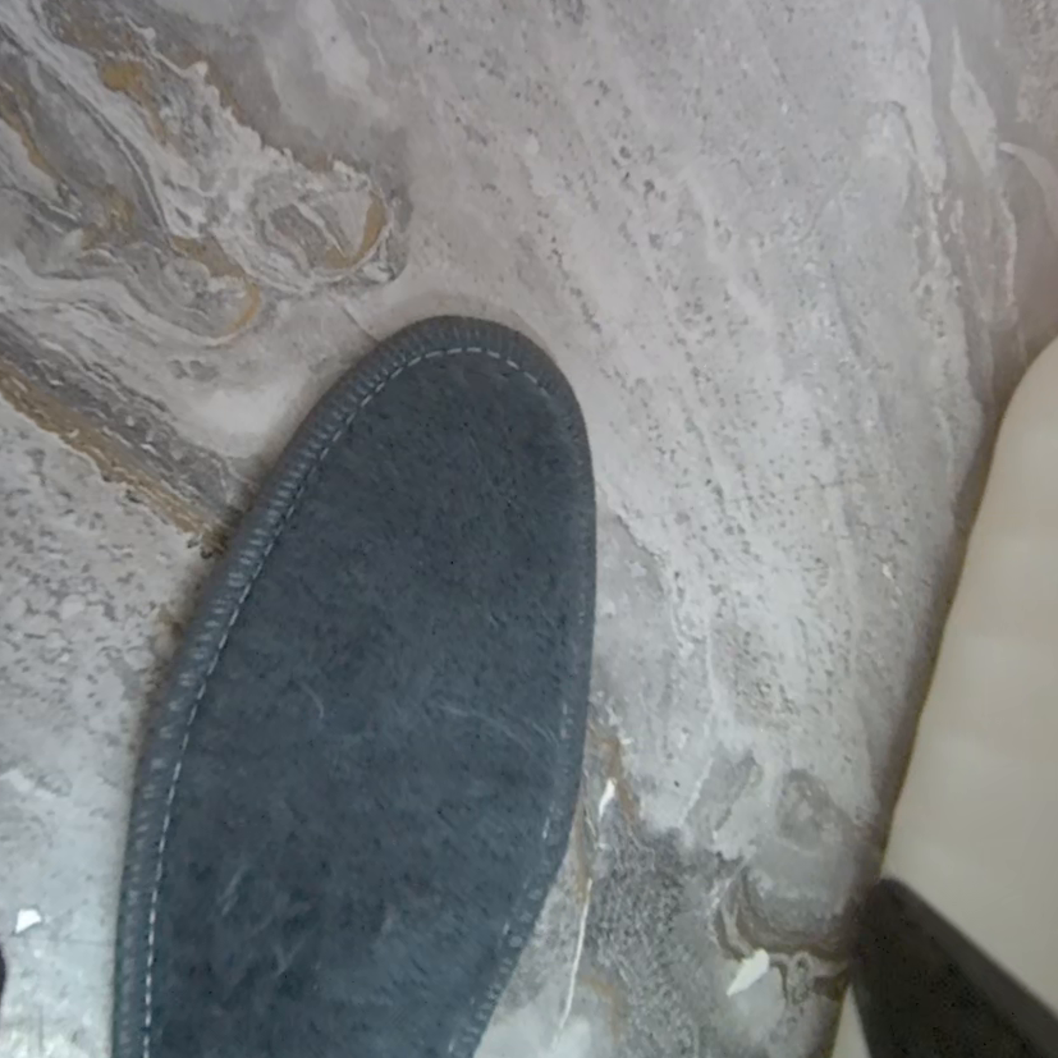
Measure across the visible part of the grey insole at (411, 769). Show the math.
True span ≈ 8.4 cm
Edges: (143, 734), (580, 792)
Apparent span = √((580 - 143)² + (792 - 734)²) = 441 px
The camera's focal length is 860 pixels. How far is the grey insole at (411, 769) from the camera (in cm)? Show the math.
Distance = focal length · true span / apparent span = 860 · 8.4 / 441 = 16.4 cm
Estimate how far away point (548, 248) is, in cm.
16.6
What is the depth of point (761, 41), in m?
0.181
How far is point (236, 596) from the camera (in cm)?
14.4
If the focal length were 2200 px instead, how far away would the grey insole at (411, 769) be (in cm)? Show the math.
Distance = focal length · true span / apparent span = 2200 · 8.4 / 441 = 41.9 cm
